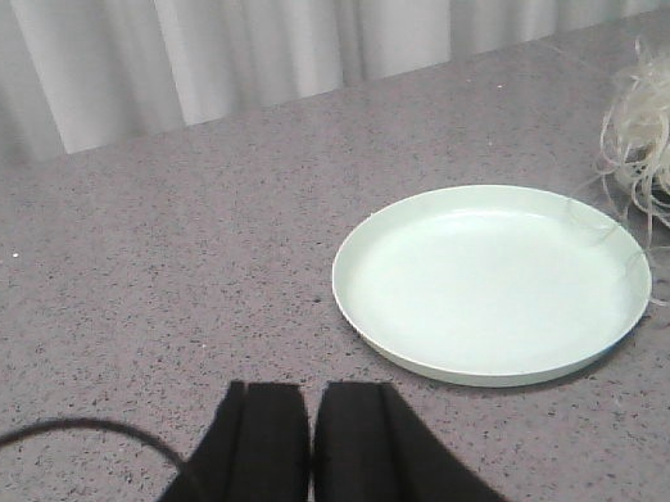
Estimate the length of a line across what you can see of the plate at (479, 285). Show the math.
True size ~ 18.1 cm
Edges: (333, 285), (650, 285)
Apparent size = 650 - 333 = 317 px
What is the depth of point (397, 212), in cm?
45.9
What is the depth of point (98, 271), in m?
0.48
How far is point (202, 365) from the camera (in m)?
0.39
